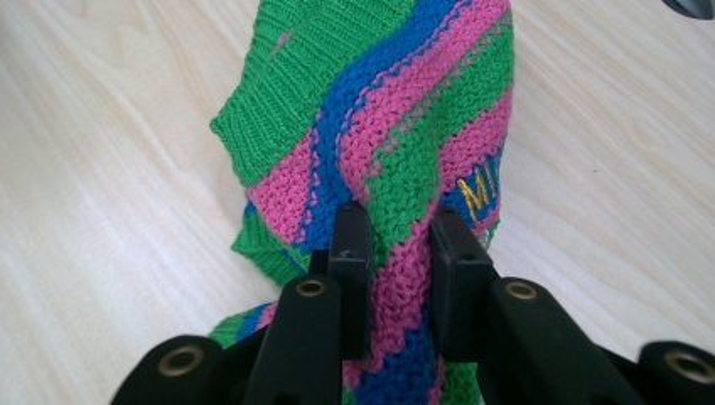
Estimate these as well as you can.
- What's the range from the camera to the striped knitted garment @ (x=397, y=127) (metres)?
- 0.091 meters.
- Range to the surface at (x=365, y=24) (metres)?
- 0.123 meters.
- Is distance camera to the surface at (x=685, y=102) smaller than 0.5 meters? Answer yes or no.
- Yes.
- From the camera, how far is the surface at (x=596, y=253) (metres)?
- 0.171 meters.
